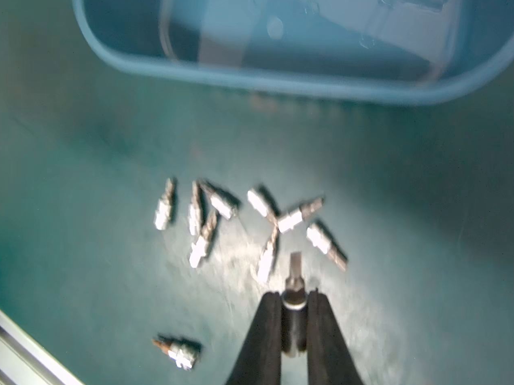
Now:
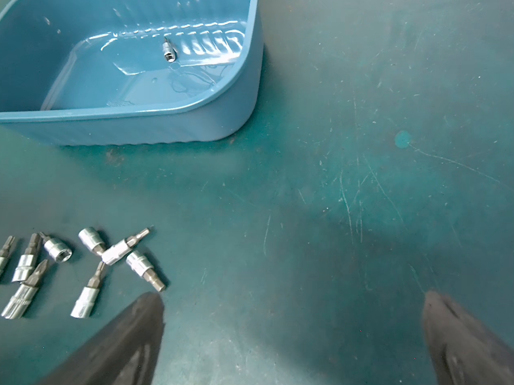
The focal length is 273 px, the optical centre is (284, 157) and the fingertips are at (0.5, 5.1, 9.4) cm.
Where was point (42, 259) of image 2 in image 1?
[209, 213]
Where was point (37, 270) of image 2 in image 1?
[209, 225]
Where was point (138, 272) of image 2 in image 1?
[322, 249]
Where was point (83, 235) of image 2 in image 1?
[252, 197]
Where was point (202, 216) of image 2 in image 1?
[379, 195]
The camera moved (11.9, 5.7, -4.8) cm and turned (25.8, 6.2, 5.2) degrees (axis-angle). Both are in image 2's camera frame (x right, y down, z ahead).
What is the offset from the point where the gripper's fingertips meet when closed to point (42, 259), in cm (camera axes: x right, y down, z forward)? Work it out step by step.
Match in image 1: (209, 213)
Lens distortion: small
Corrected for the turn = (209, 213) rotated by (-25.8, -6.2, -5.2) degrees = (166, 383)
Shift in x = 166 - 42 = 124 px
Pixels from centre = 166 - 284 = -118 px
Depth = (focal length * move right - pixels from centre * move ahead) / shift = (273 * 11.9 - (-118) * (-4.8)) / 124 = (3248.7 - 566.4) / 124 = 2682.3 / 124 = 21.6 cm
Right of the camera: about -19.2 cm
Down from the camera: about 7.6 cm
From the fingertips = (right, down, depth) - fingertips = (-19.2, 7.6, 21.6) - (0.5, 5.1, 9.4) = (-19.7, 2.5, 12.2) cm
Between the fingers? no
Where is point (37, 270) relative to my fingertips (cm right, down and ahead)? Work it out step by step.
Match in image 1: (209, 225)
Lens distortion: small
Corrected for the turn = (209, 225) rotated by (-25.8, -6.2, -5.2) degrees = (165, 403)
Shift in y = 403 - 270 = 133 px
Pixels from centre = 403 - 157 = 246 px
Depth = (focal length * move down - pixels from centre * move ahead) / shift = (273 * 5.7 - 246 * (-4.8)) / 133 = (1556.1 - (-1180.8)) / 133 = 2736.9 / 133 = 20.6 cm
Right of the camera: about -18.7 cm
Down from the camera: about 8.0 cm
From the fingertips = (right, down, depth) - fingertips = (-18.7, 8.0, 20.6) - (0.5, 5.1, 9.4) = (-19.2, 2.9, 11.2) cm
Between the fingers? no
